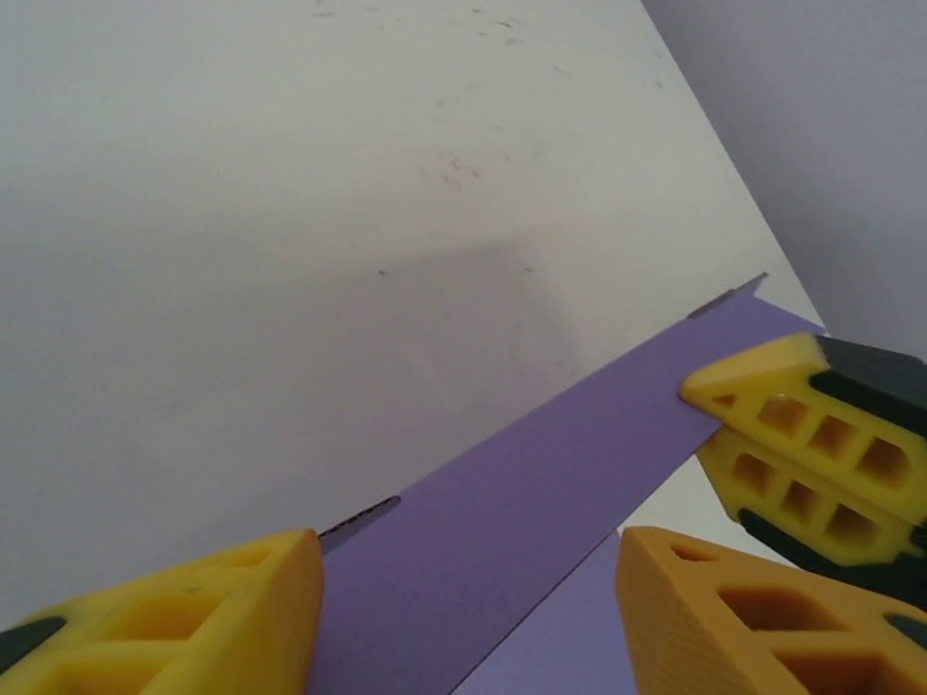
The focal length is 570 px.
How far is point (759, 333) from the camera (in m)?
0.204
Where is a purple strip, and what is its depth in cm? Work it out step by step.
Location: (536, 494)
Endpoints: (490, 437), (596, 545)
Size in pixels = √((596 − 490)² + (545 − 437)²) = 151 px
Actual size ≈ 3.6 cm
Depth = focal length × actual size ÷ size in pixels = 570 × 3.6 ÷ 151 = 13.6 cm
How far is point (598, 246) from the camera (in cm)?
40.2
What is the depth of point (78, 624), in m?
0.063
